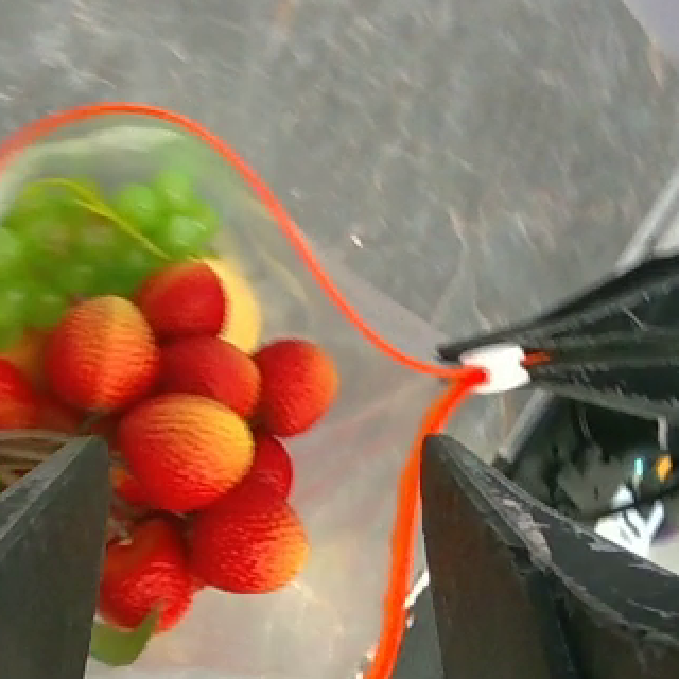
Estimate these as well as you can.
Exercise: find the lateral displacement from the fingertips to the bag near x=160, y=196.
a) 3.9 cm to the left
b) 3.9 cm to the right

a)

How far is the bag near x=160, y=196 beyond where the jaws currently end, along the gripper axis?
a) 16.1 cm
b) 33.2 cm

a)

